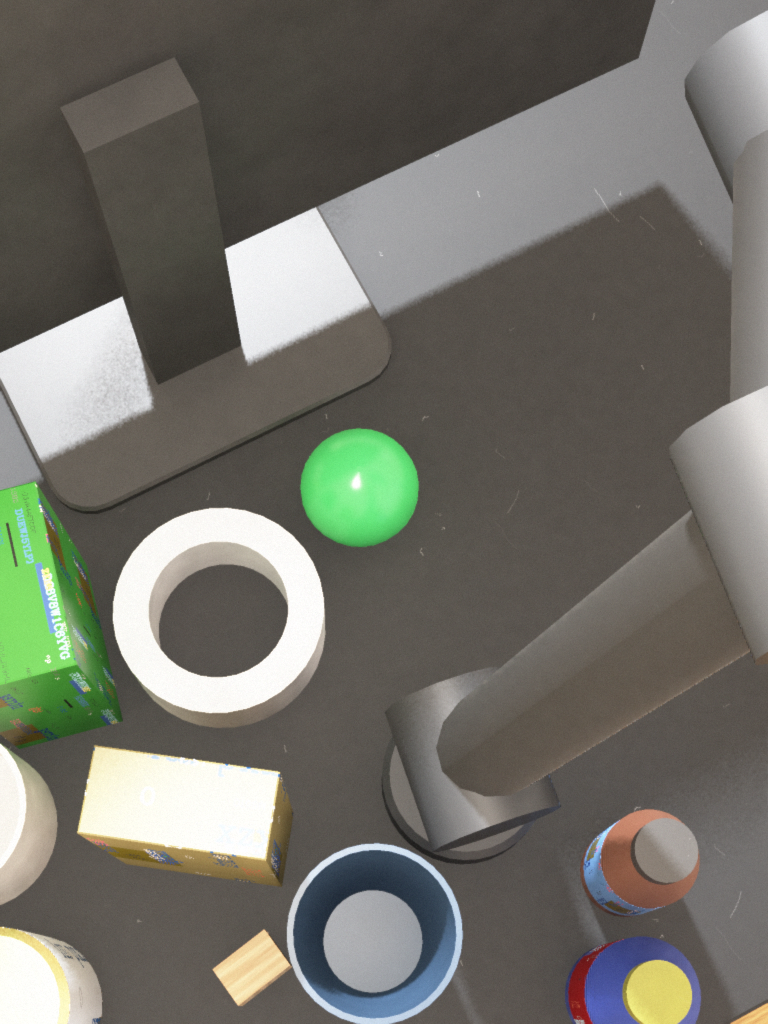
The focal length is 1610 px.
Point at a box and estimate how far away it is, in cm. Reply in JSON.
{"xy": [188, 815], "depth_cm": 72.8}
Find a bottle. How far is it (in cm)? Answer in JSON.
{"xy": [633, 985], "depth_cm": 74.0}
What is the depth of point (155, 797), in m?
0.730
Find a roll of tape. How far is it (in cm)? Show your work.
Pixel: (191, 555)
Endpoints: (219, 508), (219, 727)
Apparent size = 727 − 508 = 219 px
Real size ≈ 12.0 cm
Distance from the camera = focal length × real size ÷ apparent size = 1610 × 12.0 ÷ 219 = 88.2 cm
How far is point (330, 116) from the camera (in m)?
0.826
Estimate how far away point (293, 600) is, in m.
0.876
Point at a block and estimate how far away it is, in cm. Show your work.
Pixel: (252, 968)
Endpoints: (226, 988), (278, 948)
Apparent size = √((278 − 226)² + (988 − 948)²) = 66 px
Real size ≈ 3.3 cm
Distance from the camera = focal length × real size ÷ apparent size = 1610 × 3.3 ÷ 66 = 80.5 cm
